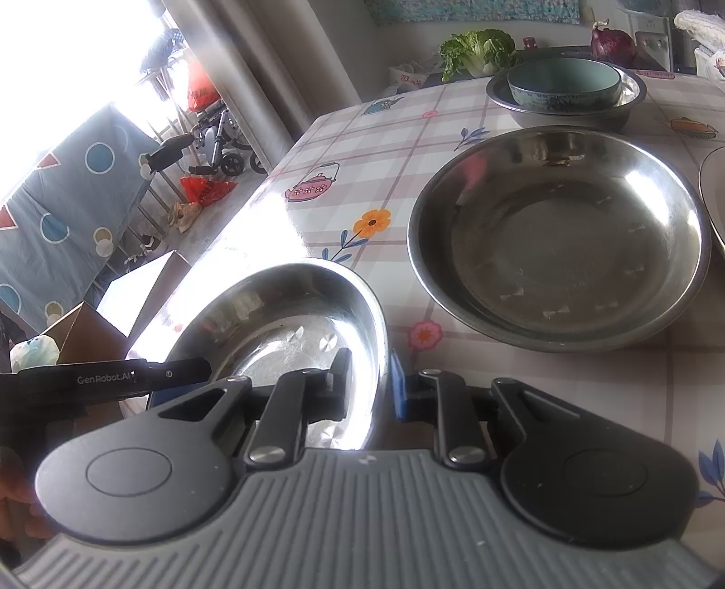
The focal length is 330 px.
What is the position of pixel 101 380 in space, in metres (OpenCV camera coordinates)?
(-0.148, 0.059, 0.139)

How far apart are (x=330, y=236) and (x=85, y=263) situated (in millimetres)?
2127

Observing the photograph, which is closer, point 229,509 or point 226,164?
point 229,509

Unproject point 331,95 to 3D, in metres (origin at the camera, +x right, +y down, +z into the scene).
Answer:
(-0.187, -0.949, 1.623)

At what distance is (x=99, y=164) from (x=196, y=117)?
749 millimetres

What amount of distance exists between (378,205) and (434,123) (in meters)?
0.160

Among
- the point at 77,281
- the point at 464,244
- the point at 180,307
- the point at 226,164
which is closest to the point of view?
the point at 464,244

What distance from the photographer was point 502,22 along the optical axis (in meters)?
1.403

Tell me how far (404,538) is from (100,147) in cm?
245.4

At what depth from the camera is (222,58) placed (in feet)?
3.919

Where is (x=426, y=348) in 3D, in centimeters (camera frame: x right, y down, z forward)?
(3.5, 4.3, 19.2)

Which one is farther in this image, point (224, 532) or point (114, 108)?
point (114, 108)

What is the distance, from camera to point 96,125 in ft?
4.962

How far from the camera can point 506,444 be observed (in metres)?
0.066

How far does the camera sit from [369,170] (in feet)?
1.191

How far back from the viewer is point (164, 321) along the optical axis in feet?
1.119

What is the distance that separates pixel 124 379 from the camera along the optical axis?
156 mm

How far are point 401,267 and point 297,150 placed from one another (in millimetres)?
365

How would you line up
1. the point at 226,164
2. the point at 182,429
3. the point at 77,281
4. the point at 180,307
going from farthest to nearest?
the point at 226,164 → the point at 77,281 → the point at 180,307 → the point at 182,429

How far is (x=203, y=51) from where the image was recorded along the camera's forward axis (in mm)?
1160

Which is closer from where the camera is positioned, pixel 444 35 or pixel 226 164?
pixel 444 35

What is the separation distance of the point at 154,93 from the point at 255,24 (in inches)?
51.22

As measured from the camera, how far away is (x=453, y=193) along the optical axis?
235mm
